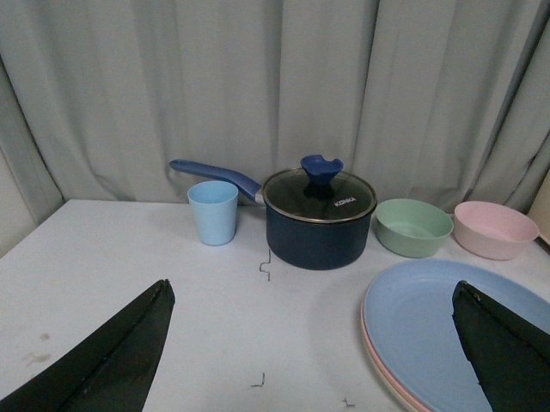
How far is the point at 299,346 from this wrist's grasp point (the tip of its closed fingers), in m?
0.314

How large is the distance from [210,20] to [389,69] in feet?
0.837

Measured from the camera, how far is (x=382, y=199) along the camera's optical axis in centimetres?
62.5

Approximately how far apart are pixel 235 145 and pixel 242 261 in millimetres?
191

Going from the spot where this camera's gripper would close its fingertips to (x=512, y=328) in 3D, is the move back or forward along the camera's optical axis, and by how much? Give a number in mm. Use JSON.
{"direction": "back", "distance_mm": 23}

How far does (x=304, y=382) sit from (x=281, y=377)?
0.96 inches

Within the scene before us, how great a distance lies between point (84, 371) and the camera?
2.57 inches

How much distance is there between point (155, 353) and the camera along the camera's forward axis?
8.9cm

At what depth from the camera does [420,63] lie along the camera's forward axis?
476 mm

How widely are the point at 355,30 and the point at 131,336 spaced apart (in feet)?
1.611

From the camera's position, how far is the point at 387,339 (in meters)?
0.378

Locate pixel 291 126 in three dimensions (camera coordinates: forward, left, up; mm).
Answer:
(540, -26, 133)

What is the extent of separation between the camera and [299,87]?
1.651ft

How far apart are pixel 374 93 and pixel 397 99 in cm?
3.7

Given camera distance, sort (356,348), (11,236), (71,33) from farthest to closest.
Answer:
(11,236), (71,33), (356,348)

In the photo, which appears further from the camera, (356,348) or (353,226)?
(353,226)

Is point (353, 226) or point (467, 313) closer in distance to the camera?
point (467, 313)

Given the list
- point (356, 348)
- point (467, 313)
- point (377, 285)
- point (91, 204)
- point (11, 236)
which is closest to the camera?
point (467, 313)

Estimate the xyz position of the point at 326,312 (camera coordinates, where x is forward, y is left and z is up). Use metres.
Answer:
(0.432, -0.064, -0.128)

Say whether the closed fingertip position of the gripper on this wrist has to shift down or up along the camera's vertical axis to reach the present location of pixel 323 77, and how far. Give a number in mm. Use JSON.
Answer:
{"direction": "up", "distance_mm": 215}

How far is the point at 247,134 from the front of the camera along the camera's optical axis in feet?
1.820

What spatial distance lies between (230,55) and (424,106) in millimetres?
297

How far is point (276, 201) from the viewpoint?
489 millimetres

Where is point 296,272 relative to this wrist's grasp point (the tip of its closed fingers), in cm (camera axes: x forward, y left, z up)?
(39.9, -2.2, -6.8)

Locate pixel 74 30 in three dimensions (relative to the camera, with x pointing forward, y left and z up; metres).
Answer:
(0.479, 0.283, 0.255)

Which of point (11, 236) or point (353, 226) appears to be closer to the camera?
point (353, 226)

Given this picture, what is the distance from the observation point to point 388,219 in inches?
23.78
